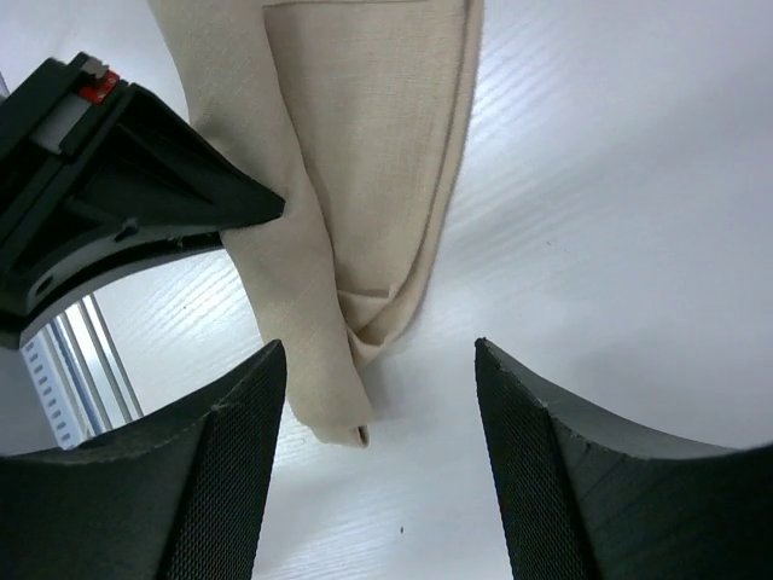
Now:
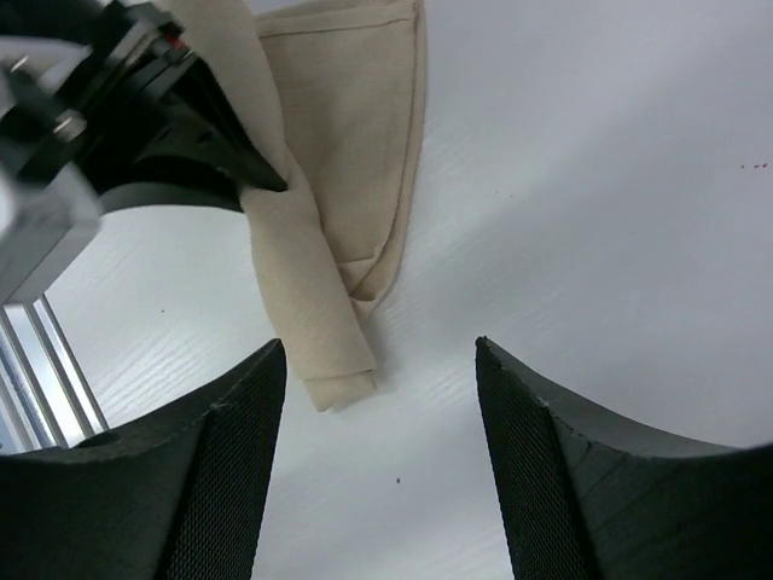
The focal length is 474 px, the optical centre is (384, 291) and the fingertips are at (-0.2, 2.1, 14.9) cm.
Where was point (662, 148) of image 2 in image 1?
out of view
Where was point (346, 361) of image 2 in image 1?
[329, 418]
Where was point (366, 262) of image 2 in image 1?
[378, 301]
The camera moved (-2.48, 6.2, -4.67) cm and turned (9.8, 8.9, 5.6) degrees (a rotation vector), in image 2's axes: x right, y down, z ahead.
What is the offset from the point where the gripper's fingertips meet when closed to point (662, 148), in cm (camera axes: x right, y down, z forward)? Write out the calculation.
Same point in image 1: out of view, so can't triangulate
Depth: about 22.3 cm
Right of the camera: about 13.3 cm
Down from the camera: about -6.8 cm
From the fingertips = (right, down, depth) - fingertips = (13.3, -6.8, 22.3) - (-0.2, 2.1, 14.9) = (13.5, -8.9, 7.4) cm
If I closed now, would that point be between the fingertips? no
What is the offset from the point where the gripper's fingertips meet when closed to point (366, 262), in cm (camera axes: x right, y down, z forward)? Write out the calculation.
Same point in image 1: (378, 301)
Lens distortion: small
With the camera's turn undone = (378, 301) rotated by (-9.8, -8.9, -5.6) degrees = (308, 388)
Shift in y = 388 - 262 = 126 px
Pixels from centre = 388 - 291 = 97 px
Depth = (focal length * move down - pixels from centre * move ahead) / shift = (474 * 6.2 - 97 * (-4.67)) / 126 = (2938.8 - (-452.99)) / 126 = 3391.79 / 126 = 26.9 cm
Right of the camera = (x - centre x) * depth / focal length = (366 - 384) * 26.9 / 474 = -1.0 cm
Down from the camera = (y - centre y) * depth / focal length = (262 - 291) * 26.9 / 474 = -1.6 cm
From the fingertips = (right, down, depth) - fingertips = (-1.0, -1.6, 26.9) - (-0.2, 2.1, 14.9) = (-0.8, -3.7, 12.0) cm
If I closed now, would that point be between the fingertips? no
